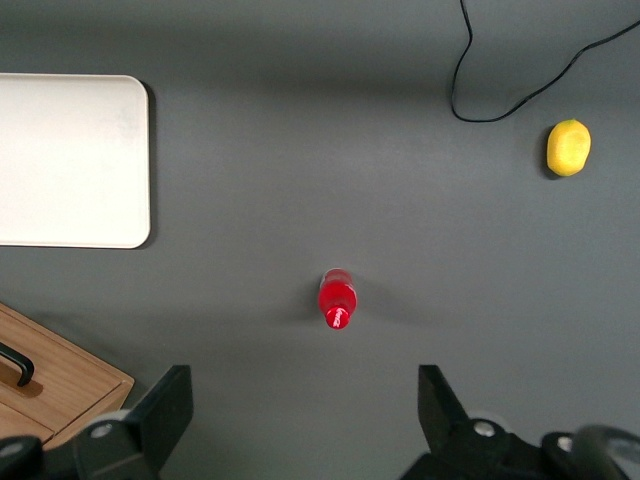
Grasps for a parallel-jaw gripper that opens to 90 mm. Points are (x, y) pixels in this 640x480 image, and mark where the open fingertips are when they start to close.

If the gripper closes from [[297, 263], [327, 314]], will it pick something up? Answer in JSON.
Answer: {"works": false, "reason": "finger_hits_object"}

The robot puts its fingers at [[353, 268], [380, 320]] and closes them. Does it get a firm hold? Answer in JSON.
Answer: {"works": false, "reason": "misses"}

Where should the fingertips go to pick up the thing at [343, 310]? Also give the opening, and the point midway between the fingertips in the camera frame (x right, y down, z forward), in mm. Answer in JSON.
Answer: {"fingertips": [[308, 306], [365, 305]], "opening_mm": 69, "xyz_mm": [14, 79, 463]}

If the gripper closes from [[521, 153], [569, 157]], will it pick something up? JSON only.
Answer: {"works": false, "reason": "finger_hits_object"}

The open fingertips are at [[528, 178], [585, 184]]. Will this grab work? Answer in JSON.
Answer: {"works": false, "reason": "slips"}

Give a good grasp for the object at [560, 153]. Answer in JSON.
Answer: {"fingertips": [[554, 178], [565, 119]]}

